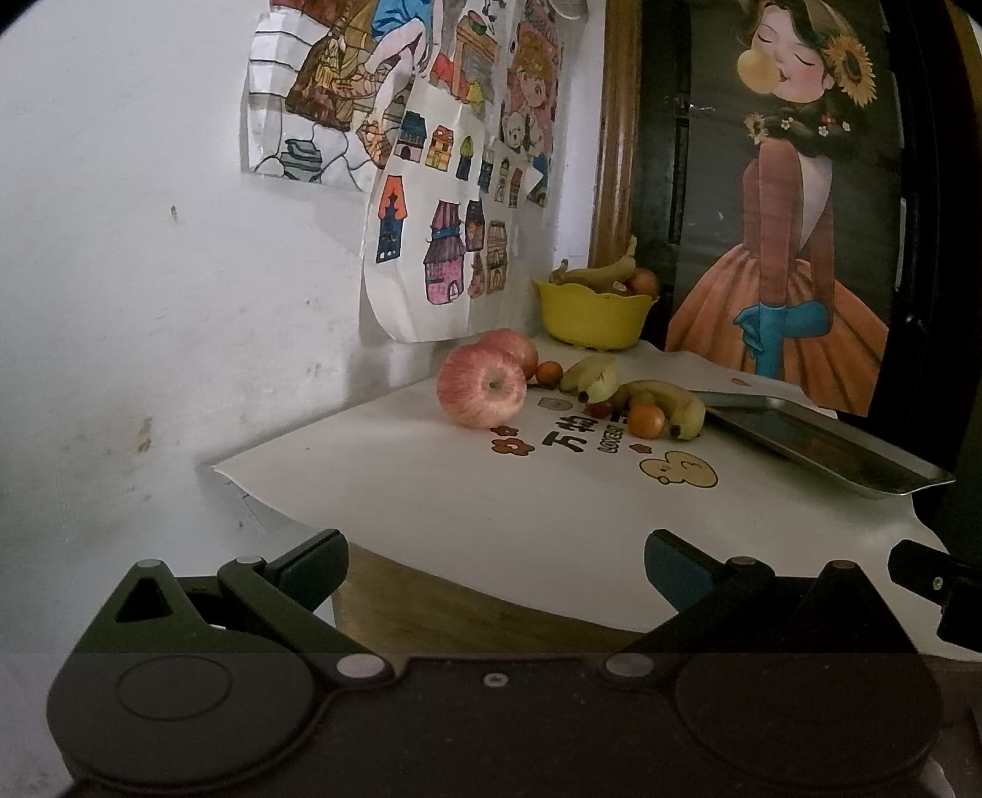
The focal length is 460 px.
Where should a highlight box go to cover the banana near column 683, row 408, left or right? -> right
Which direction of camera yaw, left or right, would take the banana farther from the middle of the image? -> left
If the metal tray near column 871, row 466 were shoved to the right across the picture, would it head toward the middle or the edge? -> the edge
